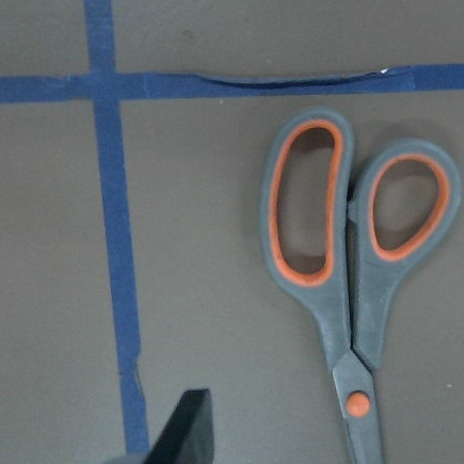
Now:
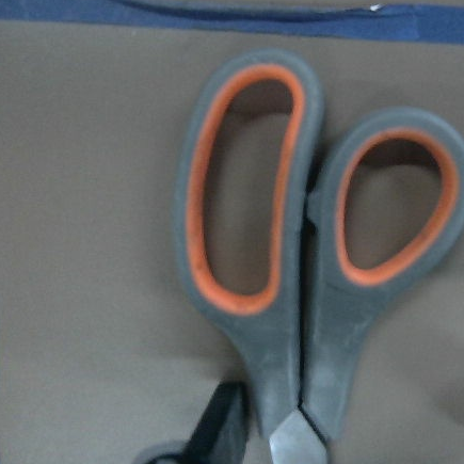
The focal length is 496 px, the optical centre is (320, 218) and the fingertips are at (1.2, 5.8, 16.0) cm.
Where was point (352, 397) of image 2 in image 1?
[388, 338]
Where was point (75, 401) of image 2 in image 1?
[195, 356]
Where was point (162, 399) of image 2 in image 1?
[255, 350]
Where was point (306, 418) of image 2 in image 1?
[356, 355]
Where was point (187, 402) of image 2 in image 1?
[272, 351]
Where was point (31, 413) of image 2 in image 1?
[166, 366]
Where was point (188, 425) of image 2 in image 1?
[273, 367]
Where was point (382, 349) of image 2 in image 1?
[406, 304]
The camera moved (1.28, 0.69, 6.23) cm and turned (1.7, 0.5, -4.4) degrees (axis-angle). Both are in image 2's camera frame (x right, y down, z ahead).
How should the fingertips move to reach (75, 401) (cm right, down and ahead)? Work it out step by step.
Same point in image 1: (195, 356)
Lens distortion: small
Without the rotation = (195, 356) rotated by (-1.7, -0.5, 4.4) degrees = (178, 362)
Parallax in x = 178 - 75 = 103 px
Pixels from centre = 178 - 320 = -142 px
Depth = (focal length * move right - pixels from centre * move ahead) / parallax = (496 * 1.28 - (-142) * 6.23) / 103 = (634.88 - (-884.66)) / 103 = 1519.54 / 103 = 14.8 cm
Right of the camera = (x - centre x) * depth / focal length = (75 - 320) * 14.8 / 496 = -7.3 cm
Down from the camera = (y - centre y) * depth / focal length = (401 - 218) * 14.8 / 496 = 5.5 cm
From the fingertips = (right, down, depth) - fingertips = (-7.3, 5.5, 14.8) - (1.2, 5.8, 16.0) = (-8.5, -0.3, -1.2) cm
Would closing now pinch that exact spot? no
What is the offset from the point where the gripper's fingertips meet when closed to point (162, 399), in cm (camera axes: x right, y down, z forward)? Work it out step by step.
Same point in image 1: (255, 350)
Lens distortion: small
Without the rotation = (255, 350) rotated by (-1.7, -0.5, 4.4) degrees = (239, 360)
Parallax in x = 239 - 162 = 77 px
Pixels from centre = 239 - 320 = -81 px
Depth = (focal length * move right - pixels from centre * move ahead) / parallax = (496 * 1.28 - (-81) * 6.23) / 77 = (634.88 - (-504.63)) / 77 = 1139.51 / 77 = 14.8 cm
Right of the camera = (x - centre x) * depth / focal length = (162 - 320) * 14.8 / 496 = -4.7 cm
Down from the camera = (y - centre y) * depth / focal length = (399 - 218) * 14.8 / 496 = 5.4 cm
From the fingertips = (right, down, depth) - fingertips = (-4.7, 5.4, 14.8) - (1.2, 5.8, 16.0) = (-5.9, -0.4, -1.2) cm
Would closing now pinch that exact spot? no
